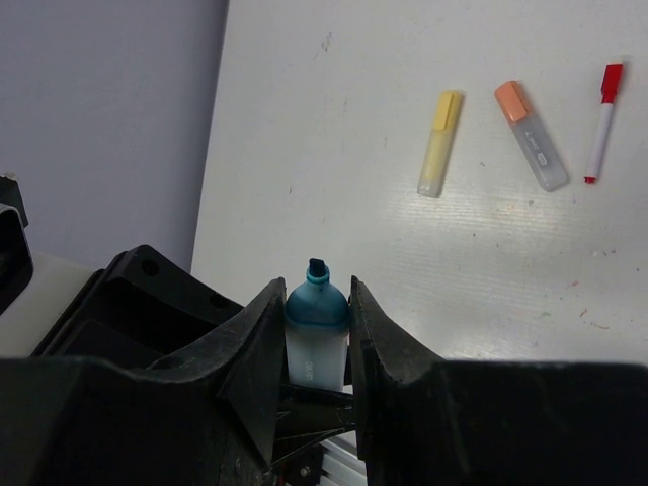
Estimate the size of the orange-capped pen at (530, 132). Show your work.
Physical size ≈ 11.8 cm
Edges: (505, 83), (558, 187)
Size in pixels = √((558 − 505)² + (187 − 83)²) = 117 px
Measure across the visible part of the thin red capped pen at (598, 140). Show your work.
Physical size ≈ 10.5 cm
Edges: (590, 183), (615, 63)
Size in pixels = √((615 − 590)² + (183 − 63)²) = 123 px
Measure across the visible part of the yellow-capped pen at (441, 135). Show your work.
Physical size ≈ 11.8 cm
Edges: (427, 197), (452, 90)
Size in pixels = √((452 − 427)² + (197 − 90)²) = 110 px
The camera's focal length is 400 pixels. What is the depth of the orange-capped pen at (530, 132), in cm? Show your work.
Distance = focal length × physical size ÷ size in pixels = 400 × 11.8 ÷ 117 = 40.3 cm
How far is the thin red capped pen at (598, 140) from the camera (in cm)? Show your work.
Distance = focal length × physical size ÷ size in pixels = 400 × 10.5 ÷ 123 = 34.1 cm
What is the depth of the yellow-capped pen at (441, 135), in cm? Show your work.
Distance = focal length × physical size ÷ size in pixels = 400 × 11.8 ÷ 110 = 42.9 cm
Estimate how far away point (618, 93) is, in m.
0.35
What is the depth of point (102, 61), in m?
0.61
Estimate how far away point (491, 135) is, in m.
0.42
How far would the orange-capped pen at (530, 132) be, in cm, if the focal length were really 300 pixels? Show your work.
Distance = focal length × physical size ÷ size in pixels = 300 × 11.8 ÷ 117 = 30.3 cm
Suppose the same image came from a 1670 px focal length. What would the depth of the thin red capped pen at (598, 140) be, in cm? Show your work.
Distance = focal length × physical size ÷ size in pixels = 1670 × 10.5 ÷ 123 = 142.6 cm
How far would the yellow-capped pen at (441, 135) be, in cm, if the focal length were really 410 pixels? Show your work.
Distance = focal length × physical size ÷ size in pixels = 410 × 11.8 ÷ 110 = 44.0 cm
